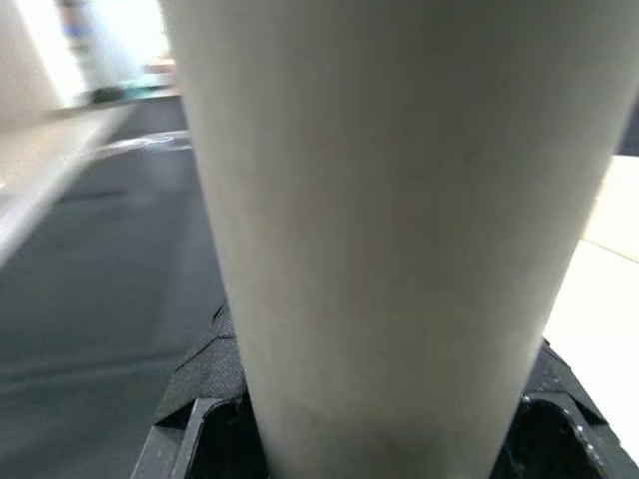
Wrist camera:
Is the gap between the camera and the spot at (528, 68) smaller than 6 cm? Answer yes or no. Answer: Yes.
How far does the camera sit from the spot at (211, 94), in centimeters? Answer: 3.9 cm.
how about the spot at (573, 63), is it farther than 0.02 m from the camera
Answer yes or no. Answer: Yes.
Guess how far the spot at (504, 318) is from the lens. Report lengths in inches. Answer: 1.9 in.
